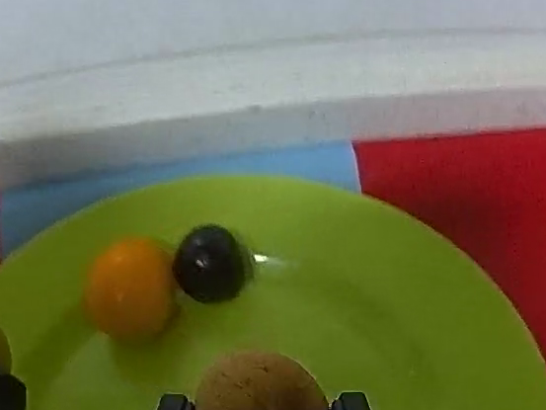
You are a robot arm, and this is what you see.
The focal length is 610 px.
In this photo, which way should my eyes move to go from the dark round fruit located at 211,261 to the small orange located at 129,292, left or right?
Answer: left
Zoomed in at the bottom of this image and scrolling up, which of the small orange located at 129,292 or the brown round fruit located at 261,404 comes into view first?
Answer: the brown round fruit
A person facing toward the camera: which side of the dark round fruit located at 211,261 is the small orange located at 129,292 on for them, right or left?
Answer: right
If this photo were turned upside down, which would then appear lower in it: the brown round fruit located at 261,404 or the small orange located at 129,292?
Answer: the small orange
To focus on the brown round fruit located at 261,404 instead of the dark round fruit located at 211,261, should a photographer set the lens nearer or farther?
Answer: nearer
